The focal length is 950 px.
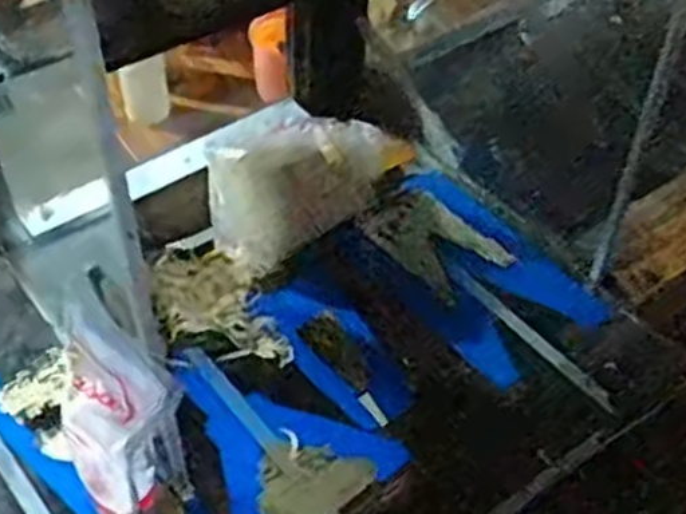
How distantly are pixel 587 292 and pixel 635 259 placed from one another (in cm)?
6.1

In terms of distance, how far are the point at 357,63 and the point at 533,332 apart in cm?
31.6

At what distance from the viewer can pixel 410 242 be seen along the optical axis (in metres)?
0.807

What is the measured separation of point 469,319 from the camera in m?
0.747

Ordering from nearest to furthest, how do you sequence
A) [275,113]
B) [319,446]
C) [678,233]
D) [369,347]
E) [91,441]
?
[91,441] < [319,446] < [369,347] < [678,233] < [275,113]

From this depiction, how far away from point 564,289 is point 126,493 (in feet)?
1.309

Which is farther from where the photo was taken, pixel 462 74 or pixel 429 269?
pixel 462 74

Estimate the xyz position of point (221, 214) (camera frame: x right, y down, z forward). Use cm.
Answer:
(-9.6, -3.3, 75.2)

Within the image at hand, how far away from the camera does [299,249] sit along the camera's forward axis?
776 millimetres

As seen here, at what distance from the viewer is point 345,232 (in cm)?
79.8

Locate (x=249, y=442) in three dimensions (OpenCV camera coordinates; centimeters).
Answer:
(-6.5, 12.9, 65.6)

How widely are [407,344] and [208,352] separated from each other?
15.6 cm

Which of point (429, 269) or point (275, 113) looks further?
point (275, 113)

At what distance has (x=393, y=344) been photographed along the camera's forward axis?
2.439 ft

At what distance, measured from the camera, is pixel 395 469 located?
0.653 meters

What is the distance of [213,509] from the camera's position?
0.619m

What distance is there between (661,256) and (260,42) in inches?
24.00

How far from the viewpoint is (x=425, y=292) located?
2.518ft

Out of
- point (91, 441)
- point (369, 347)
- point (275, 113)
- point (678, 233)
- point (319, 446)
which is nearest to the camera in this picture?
point (91, 441)

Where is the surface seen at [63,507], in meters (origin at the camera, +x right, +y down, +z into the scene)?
(-0.184, 0.166, 0.626)

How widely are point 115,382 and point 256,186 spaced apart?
24.5 centimetres

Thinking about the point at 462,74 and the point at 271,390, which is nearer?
the point at 271,390

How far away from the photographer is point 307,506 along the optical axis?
0.628 metres
